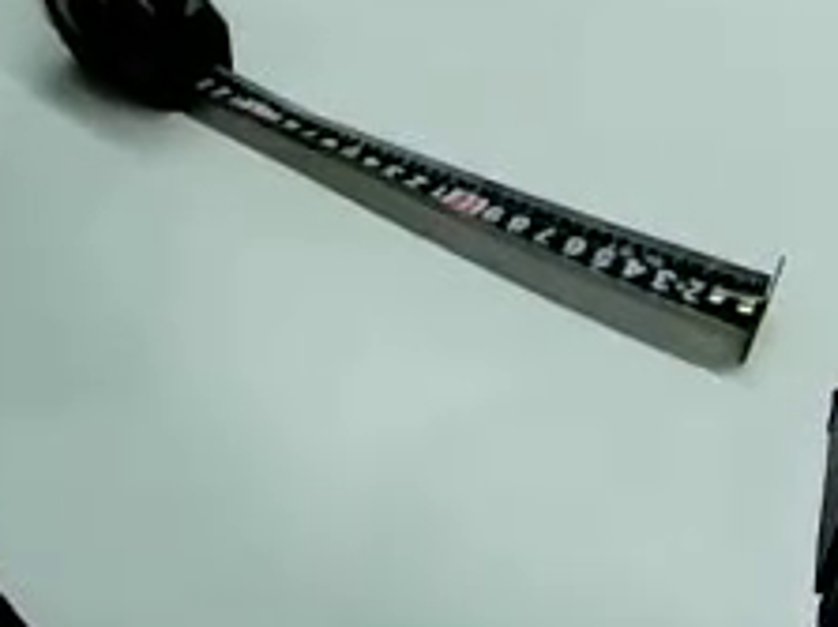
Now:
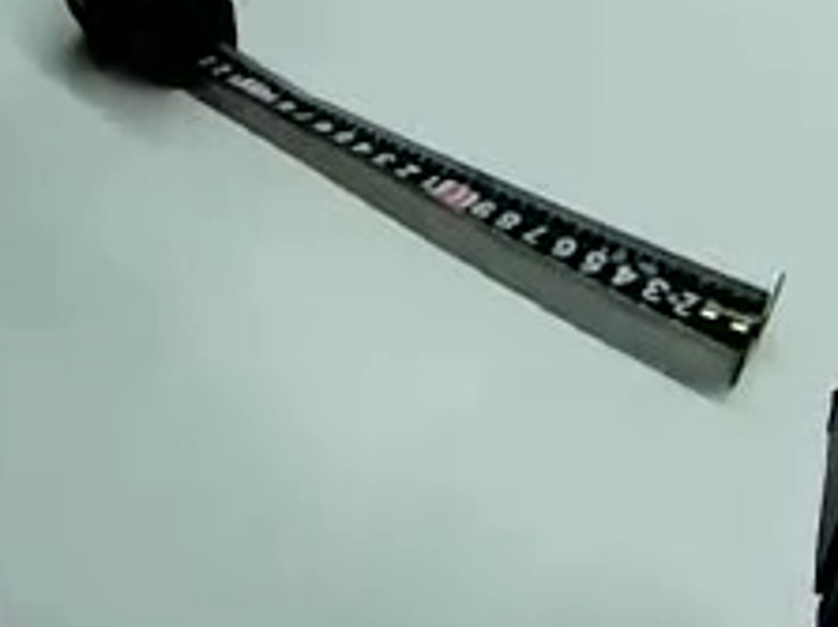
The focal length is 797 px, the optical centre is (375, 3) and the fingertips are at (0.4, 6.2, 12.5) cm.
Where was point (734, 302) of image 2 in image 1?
[738, 287]
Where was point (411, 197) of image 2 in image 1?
[420, 205]
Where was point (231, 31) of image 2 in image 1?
[226, 54]
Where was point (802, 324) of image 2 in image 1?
[797, 305]
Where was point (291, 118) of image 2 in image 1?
[295, 135]
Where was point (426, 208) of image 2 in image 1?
[435, 215]
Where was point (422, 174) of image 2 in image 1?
[430, 184]
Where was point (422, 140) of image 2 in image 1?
[428, 152]
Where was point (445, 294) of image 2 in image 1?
[452, 295]
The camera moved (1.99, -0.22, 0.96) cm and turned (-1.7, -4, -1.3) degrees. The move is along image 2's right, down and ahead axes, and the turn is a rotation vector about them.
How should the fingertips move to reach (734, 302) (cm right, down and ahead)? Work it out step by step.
In image 1: (738, 287)
Lens distortion: noticeable, but triangulation still works here
With the camera's turn undone = (738, 287) rotated by (1.7, 4, 1.3) degrees = (797, 279)
Parallax in x = 797 − 734 = 63 px
Pixels from centre = 797 − 375 = 422 px
Depth = (focal length × move right − pixels from centre × move ahead) ÷ parallax = (797 × 1.99 − 422 × 0.96) ÷ 63 = (1586.03 − 405.12) ÷ 63 = 1180.91 ÷ 63 = 18.7 cm
Right of the camera ≈ 9.6 cm
Down from the camera ≈ 8.0 cm
From the fingertips = (right, down, depth) − fingertips = (9.6, 8.0, 18.7) − (0.4, 6.2, 12.5) = (9.2, 1.8, 6.2) cm
Would closing now pinch that exact spot? no
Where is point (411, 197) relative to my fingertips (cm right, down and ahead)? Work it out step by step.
In image 1: (420, 205)
Lens distortion: small
With the camera's turn undone = (420, 205) rotated by (1.7, 4, 1.3) degrees = (471, 183)
Parallax in x = 471 − 411 = 60 px
Pixels from centre = 471 − 375 = 96 px
Depth = (focal length × move right − pixels from centre × move ahead) ÷ parallax = (797 × 1.99 − 96 × 0.96) ÷ 60 = (1586.03 − 92.16) ÷ 60 = 1493.87 ÷ 60 = 24.9 cm
Right of the camera = (x − centre x) × depth ÷ focal length = (411 − 375) × 24.9 ÷ 797 = 1.1 cm
Down from the camera = (y − centre y) × depth ÷ focal length = (197 − 3) × 24.9 ÷ 797 = 6.1 cm
From the fingertips = (right, down, depth) − fingertips = (1.1, 6.1, 24.9) − (0.4, 6.2, 12.5) = (0.7, -0.1, 12.4) cm
Would closing now pinch that exact spot? no
